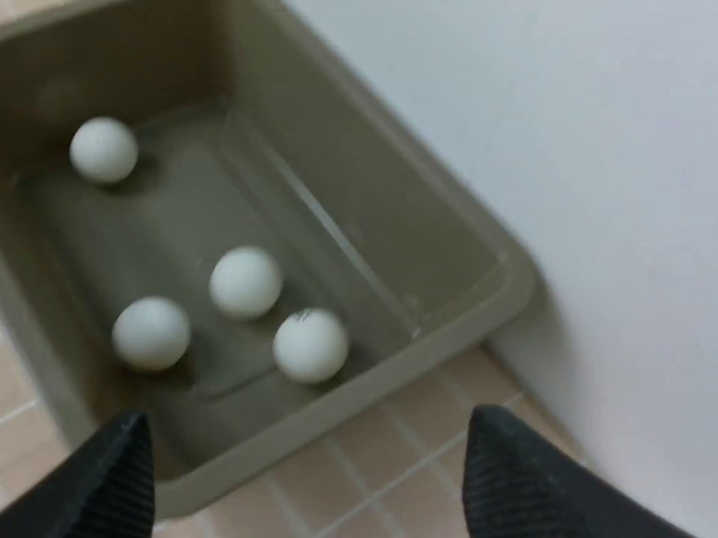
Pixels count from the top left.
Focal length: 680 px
Prompt: Check whether the width of the matte white table tennis ball at column 103, row 150 is under 0.68 inches. (yes/no)
Response: No.

Prompt: If I'm looking through this camera, how far away is the matte white table tennis ball at column 103, row 150? Roughly is fine.
Response: It's about 17 inches away.

